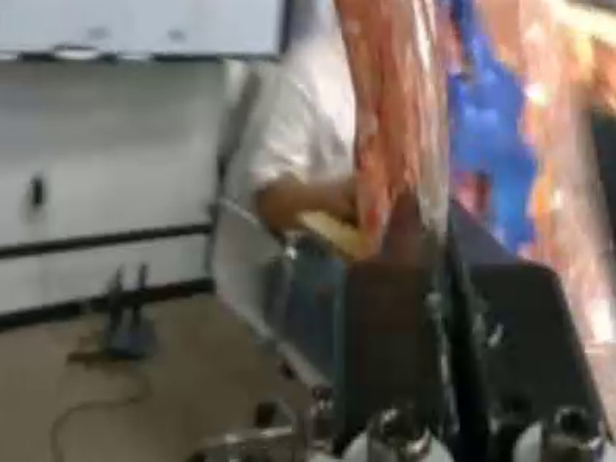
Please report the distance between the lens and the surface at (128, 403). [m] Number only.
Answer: 2.75
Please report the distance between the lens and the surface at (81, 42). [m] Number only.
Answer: 2.73
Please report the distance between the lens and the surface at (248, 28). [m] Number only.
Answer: 3.25
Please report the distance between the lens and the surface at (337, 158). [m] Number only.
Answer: 1.87
